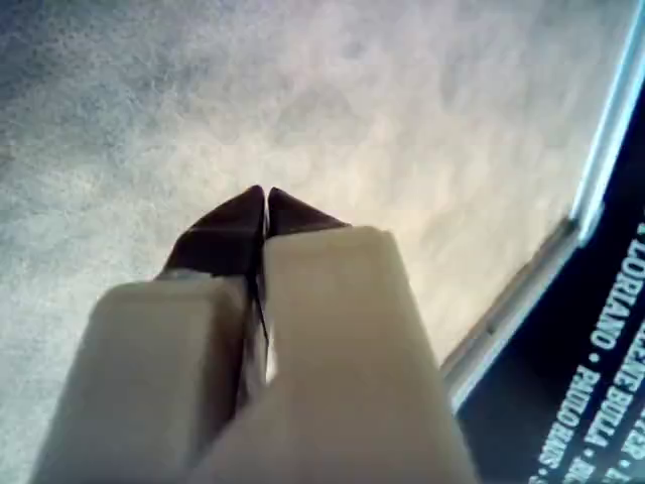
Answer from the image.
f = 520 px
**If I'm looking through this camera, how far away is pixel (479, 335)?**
Roughly 0.420m from the viewpoint.

